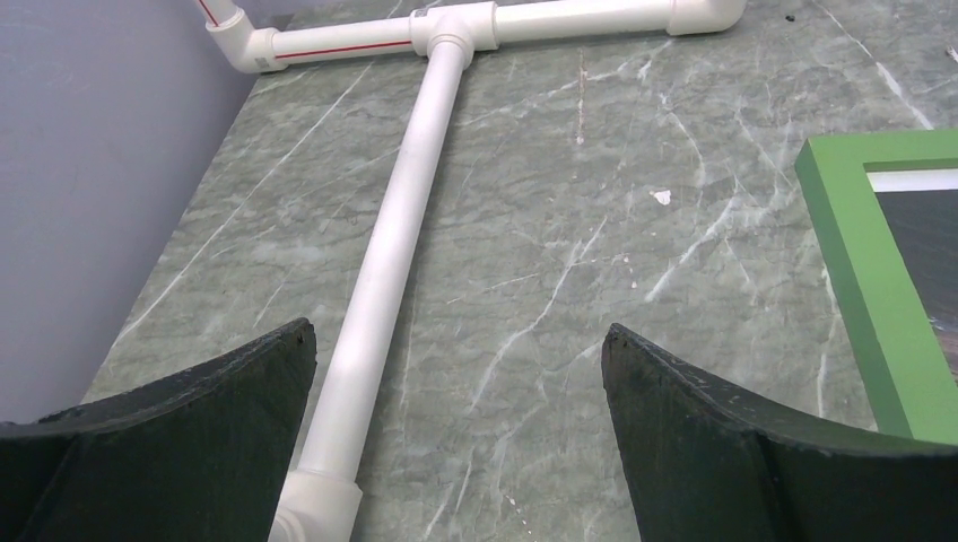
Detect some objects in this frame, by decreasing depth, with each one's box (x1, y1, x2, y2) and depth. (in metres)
1. white PVC pipe frame: [194, 0, 747, 542]; 0.190 m
2. green picture frame: [795, 130, 958, 445]; 0.183 m

